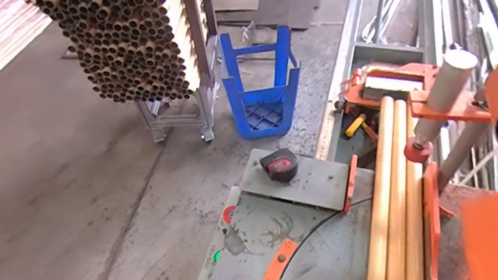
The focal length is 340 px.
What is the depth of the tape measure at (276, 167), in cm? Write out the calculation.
Edges: (265, 172), (296, 155)
Actual span ≈ 6.9 cm
Span in the image = √((296 − 265)² + (172 − 155)²) = 35 px
Distance = focal length × actual span / span in the image = 340 × 6.9 / 35 = 67.0 cm
